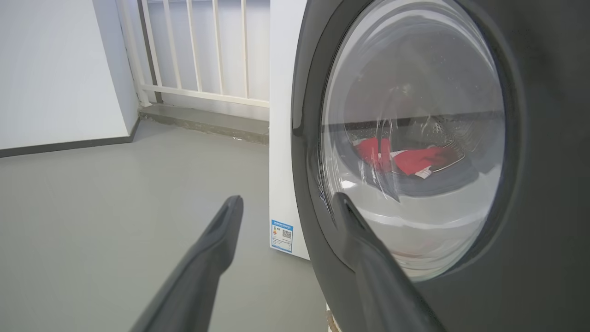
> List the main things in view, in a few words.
Washing machine, railing, floor, wall, gripper fingers
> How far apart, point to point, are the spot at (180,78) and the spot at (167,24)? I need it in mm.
295
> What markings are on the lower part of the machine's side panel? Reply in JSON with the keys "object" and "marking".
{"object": "sticker on the side panel", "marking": "blue and white label with small printed details"}
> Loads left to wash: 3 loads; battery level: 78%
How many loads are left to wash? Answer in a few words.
3 loads
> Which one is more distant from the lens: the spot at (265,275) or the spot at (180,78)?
spot at (180,78)
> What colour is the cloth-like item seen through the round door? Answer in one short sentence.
It is mostly red.
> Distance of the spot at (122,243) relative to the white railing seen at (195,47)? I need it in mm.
1038
